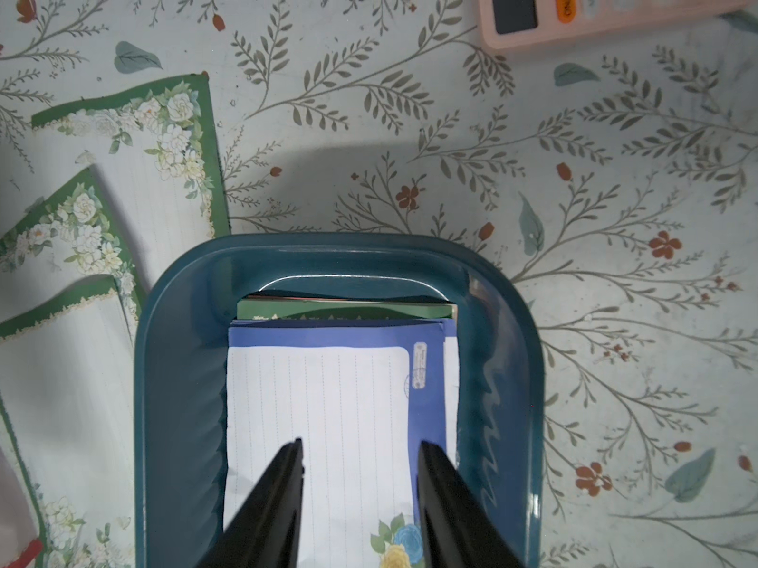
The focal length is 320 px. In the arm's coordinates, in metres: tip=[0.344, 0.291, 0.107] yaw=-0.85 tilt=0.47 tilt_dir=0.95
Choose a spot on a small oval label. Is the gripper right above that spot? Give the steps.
Small oval label: pixel (419, 364)
Going straight down, the gripper lands at: (382, 378)
Error right in the image ≈ 0.019 m
Error up in the image ≈ 0.008 m
Image right, in the arm's axes = (cos(yaw), sin(yaw)) = (cos(-0.85), sin(-0.85)) = (0.660, -0.751)
Image up, in the arm's axes = (-sin(yaw), cos(yaw)) = (0.751, 0.660)
Move = error right * image right + error up * image up = 0.019 * (0.660, -0.751) + 0.008 * (0.751, 0.660) = (0.019, -0.009) m
Goal = tip + move = (0.344, 0.291) + (0.019, -0.009) = (0.363, 0.282) m
Length of the move = sqrt(0.019^2 + (-0.009)^2) = 0.021 m
Lined up (within 0.02 m)? 0.021 >= 0.02, so no
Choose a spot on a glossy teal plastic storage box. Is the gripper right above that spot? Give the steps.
Glossy teal plastic storage box: pixel (179, 395)
Going straight down, the gripper lands at: (382, 378)
Error right in the image ≈ -0.093 m
Error up in the image ≈ -0.001 m
Image right, in the arm's axes = (cos(yaw), sin(yaw)) = (cos(-0.85), sin(-0.85)) = (0.660, -0.751)
Image up, in the arm's axes = (-sin(yaw), cos(yaw)) = (0.751, 0.660)
Move = error right * image right + error up * image up = -0.093 * (0.660, -0.751) + (-0.001) * (0.751, 0.660) = (-0.062, 0.069) m
Goal = tip + move = (0.344, 0.291) + (-0.062, 0.069) = (0.282, 0.360) m
Length of the move = sqrt((-0.062)^2 + 0.069^2) = 0.093 m
Lined up (within 0.02 m)? 0.093 >= 0.02, so no
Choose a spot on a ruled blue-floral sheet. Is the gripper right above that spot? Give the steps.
Ruled blue-floral sheet: pixel (317, 419)
Going straight down, the gripper lands at: (382, 378)
Error right in the image ≈ -0.037 m
Error up in the image ≈ -0.022 m
Image right, in the arm's axes = (cos(yaw), sin(yaw)) = (cos(-0.85), sin(-0.85)) = (0.660, -0.751)
Image up, in the arm's axes = (-sin(yaw), cos(yaw)) = (0.751, 0.660)
Move = error right * image right + error up * image up = -0.037 * (0.660, -0.751) + (-0.022) * (0.751, 0.660) = (-0.041, 0.013) m
Goal = tip + move = (0.344, 0.291) + (-0.041, 0.013) = (0.303, 0.304) m
Length of the move = sqrt((-0.041)^2 + 0.013^2) = 0.043 m
Lined up (within 0.02 m)? 0.043 >= 0.02, so no
